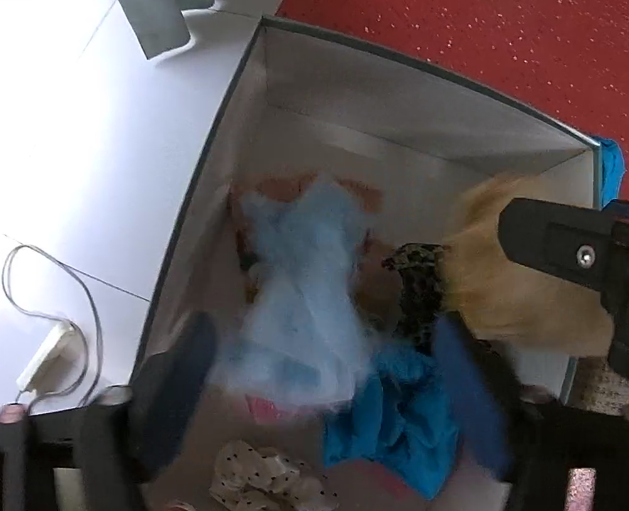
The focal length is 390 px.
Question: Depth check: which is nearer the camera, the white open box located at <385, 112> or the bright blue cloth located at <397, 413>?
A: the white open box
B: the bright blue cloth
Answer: B

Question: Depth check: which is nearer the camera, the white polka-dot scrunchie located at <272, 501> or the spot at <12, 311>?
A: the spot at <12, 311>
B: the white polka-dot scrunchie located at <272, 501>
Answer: B

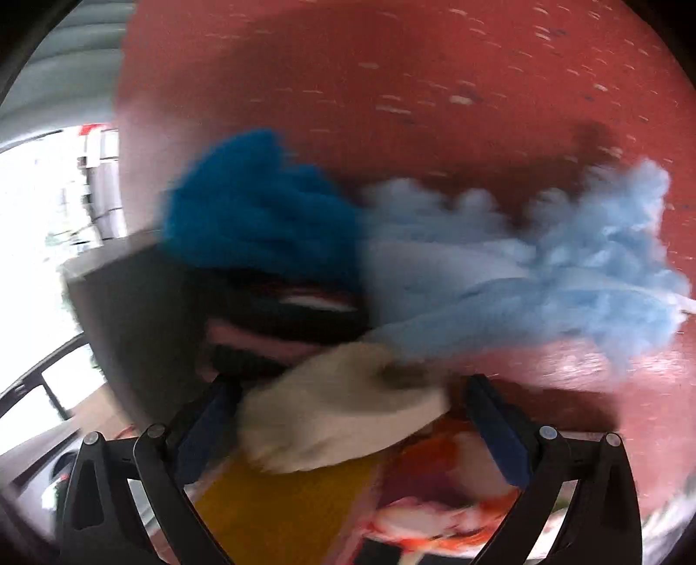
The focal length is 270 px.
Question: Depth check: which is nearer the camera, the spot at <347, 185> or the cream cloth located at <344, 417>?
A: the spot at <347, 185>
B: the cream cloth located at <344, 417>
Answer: B

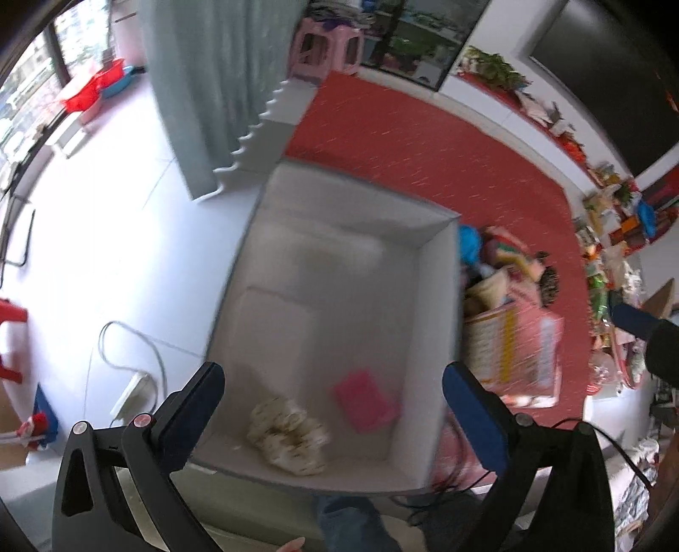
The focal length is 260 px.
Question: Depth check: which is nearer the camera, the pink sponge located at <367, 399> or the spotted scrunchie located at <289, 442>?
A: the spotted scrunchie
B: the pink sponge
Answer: A

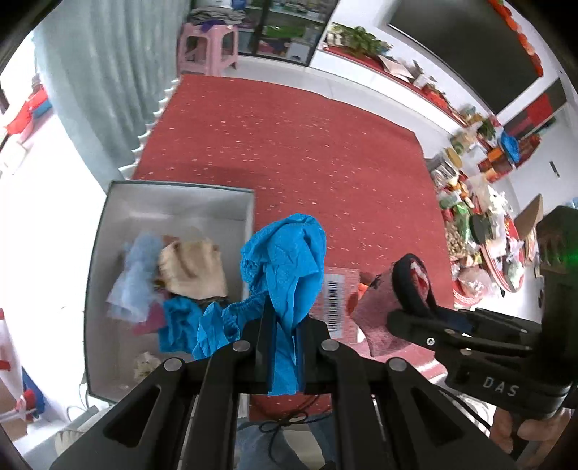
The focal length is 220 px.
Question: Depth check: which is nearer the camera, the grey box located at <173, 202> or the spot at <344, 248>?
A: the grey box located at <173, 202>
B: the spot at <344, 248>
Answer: A

